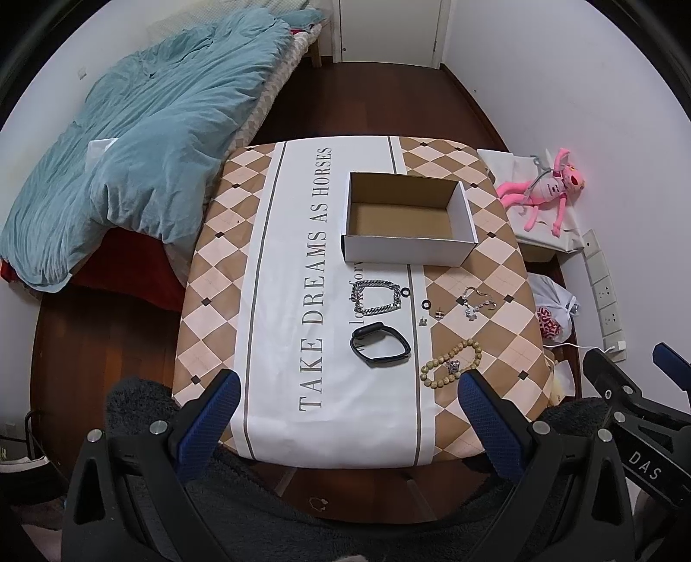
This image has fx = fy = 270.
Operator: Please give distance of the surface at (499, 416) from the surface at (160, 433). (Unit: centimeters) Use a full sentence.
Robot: The segment joining the surface at (499, 416) and the surface at (160, 433) has a length of 11.5 centimetres.
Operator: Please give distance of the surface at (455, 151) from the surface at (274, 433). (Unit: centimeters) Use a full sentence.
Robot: The segment joining the surface at (455, 151) and the surface at (274, 433) has a length of 61.9 centimetres.
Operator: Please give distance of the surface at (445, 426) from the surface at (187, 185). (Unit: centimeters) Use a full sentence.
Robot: The segment joining the surface at (445, 426) and the surface at (187, 185) has a length of 53.7 centimetres.
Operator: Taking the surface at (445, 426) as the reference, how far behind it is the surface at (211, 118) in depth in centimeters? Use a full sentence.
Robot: The distance from the camera to the surface at (211, 118) exceeds that to the surface at (445, 426) by 11.3 centimetres.
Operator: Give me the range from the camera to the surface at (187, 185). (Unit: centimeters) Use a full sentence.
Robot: The camera's distance to the surface at (187, 185) comes out to 36.5 centimetres.
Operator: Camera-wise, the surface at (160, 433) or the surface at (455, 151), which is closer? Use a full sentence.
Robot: Between the surface at (160, 433) and the surface at (455, 151), the one more in the foreground is the surface at (160, 433).
